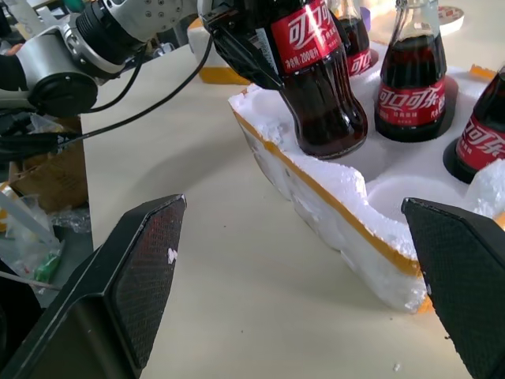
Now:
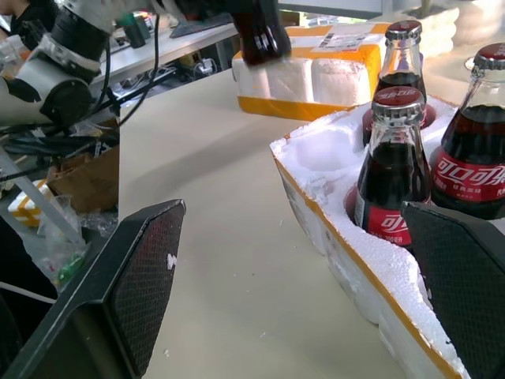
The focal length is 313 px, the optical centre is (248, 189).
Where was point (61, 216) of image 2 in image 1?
[29, 216]
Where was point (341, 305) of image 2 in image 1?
[307, 238]
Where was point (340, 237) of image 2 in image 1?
[296, 167]
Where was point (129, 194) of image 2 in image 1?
[97, 172]
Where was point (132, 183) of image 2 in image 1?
[99, 162]
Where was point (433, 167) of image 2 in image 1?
[376, 100]
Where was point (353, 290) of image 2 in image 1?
[316, 221]
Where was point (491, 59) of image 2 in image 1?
out of view
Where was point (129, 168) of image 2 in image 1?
[95, 148]
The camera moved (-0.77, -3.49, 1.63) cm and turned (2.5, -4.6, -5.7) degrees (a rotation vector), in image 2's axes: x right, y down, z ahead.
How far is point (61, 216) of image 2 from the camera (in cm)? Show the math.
Match in image 1: (29, 216)
Lens distortion: small
Without the rotation = (29, 216) rotated by (-2.5, 4.6, 5.7) degrees = (62, 208)
Shift in y = 208 - 216 = -8 px, too small to triangulate
Depth: about 139.3 cm
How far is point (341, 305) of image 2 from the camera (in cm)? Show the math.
Match in image 1: (307, 238)
Lens distortion: small
Without the rotation = (307, 238) rotated by (-2.5, 4.6, 5.7) degrees = (328, 260)
Shift in y = 260 - 305 = -45 px
Pixels from centre = 260 - 189 = 71 px
Depth = (focal length * move down - pixels from centre * move ahead) / shift = (313 * (-3.49) - 71 * 1.63) / (-45) = (-1092.37 - 115.73) / (-45) = -1208.1 / (-45) = 26.8 cm
